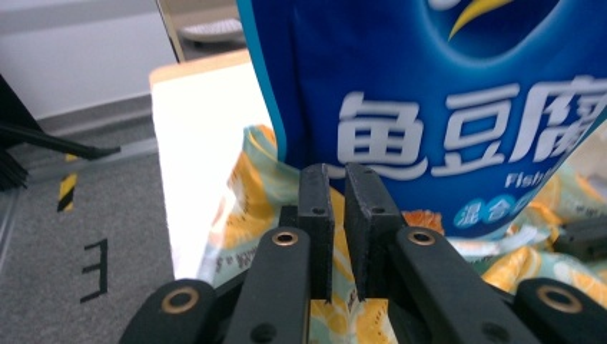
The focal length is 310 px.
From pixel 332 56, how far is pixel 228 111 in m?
0.298

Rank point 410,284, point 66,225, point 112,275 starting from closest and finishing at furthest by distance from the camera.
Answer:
point 410,284 → point 112,275 → point 66,225

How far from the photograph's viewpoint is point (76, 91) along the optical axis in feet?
4.310

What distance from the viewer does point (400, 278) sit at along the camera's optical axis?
0.069m

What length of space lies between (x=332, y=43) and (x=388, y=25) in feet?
0.070

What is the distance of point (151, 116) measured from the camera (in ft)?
4.780

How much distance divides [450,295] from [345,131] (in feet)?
0.320

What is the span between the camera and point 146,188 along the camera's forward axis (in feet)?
3.744

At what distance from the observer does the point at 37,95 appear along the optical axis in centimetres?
126.6

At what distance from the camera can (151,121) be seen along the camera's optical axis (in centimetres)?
143.3

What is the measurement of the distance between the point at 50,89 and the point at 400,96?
5.265 feet

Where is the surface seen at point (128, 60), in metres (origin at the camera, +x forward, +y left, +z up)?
(1.323, 0.755, 0.476)

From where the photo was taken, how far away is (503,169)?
16.0 centimetres

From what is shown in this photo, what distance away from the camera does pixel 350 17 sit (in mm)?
112

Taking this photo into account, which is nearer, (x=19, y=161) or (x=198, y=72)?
(x=198, y=72)

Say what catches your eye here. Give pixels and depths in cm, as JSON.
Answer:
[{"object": "packet", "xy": [443, 108], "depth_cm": 13.6}]

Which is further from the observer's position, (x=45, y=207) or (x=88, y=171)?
(x=88, y=171)

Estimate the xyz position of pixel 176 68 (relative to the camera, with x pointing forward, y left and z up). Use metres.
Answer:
(0.519, 0.213, 0.174)
